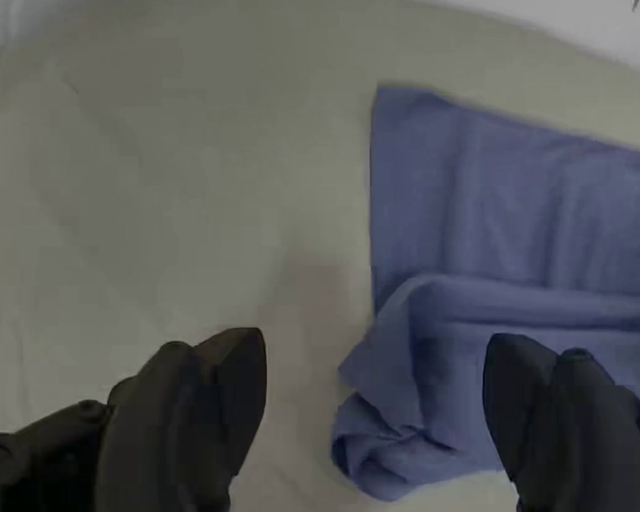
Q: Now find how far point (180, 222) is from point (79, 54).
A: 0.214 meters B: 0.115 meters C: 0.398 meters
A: C
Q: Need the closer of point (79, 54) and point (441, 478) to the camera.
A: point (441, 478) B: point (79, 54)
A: A
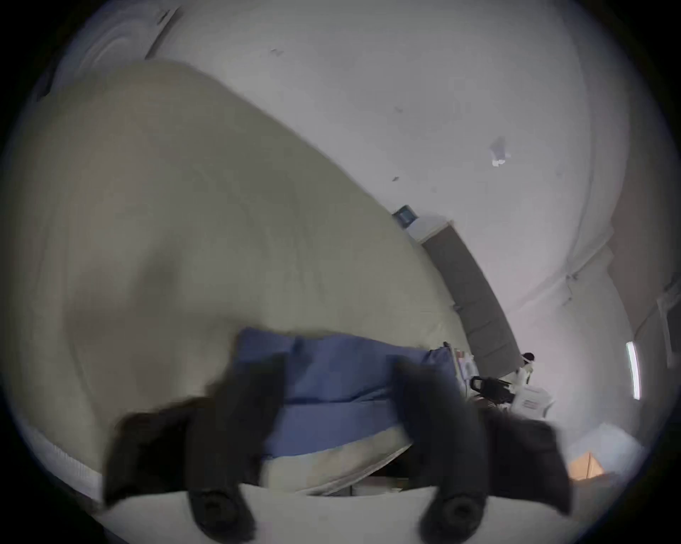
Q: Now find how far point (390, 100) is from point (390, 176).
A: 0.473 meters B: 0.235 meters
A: A
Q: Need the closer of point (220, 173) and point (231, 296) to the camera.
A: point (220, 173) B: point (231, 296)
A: B
